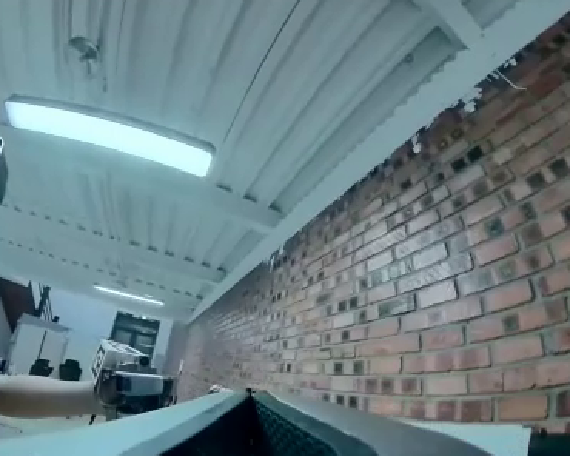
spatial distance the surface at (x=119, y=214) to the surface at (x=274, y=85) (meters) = 2.03
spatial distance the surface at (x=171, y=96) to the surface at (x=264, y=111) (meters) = 0.55
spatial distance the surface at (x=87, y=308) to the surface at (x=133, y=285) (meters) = 1.93
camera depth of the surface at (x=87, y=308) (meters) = 3.97
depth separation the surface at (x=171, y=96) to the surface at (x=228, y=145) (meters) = 0.31
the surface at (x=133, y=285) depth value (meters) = 3.62
